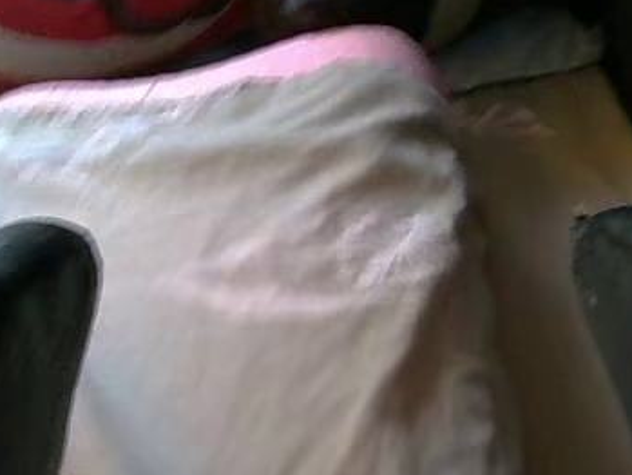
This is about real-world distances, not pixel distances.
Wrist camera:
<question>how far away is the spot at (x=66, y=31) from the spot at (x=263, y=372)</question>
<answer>0.493 meters</answer>
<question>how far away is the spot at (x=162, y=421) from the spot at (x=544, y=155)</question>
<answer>0.426 meters</answer>
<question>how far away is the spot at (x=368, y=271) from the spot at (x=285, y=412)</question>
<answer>0.081 meters</answer>
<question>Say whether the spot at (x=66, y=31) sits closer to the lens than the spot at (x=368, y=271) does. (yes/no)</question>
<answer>no</answer>
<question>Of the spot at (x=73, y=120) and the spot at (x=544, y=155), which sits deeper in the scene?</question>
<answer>the spot at (x=544, y=155)</answer>
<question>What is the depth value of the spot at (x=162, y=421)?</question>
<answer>0.261 meters</answer>
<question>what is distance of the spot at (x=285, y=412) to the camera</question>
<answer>0.257 meters</answer>
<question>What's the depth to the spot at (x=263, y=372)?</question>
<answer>0.275 meters</answer>
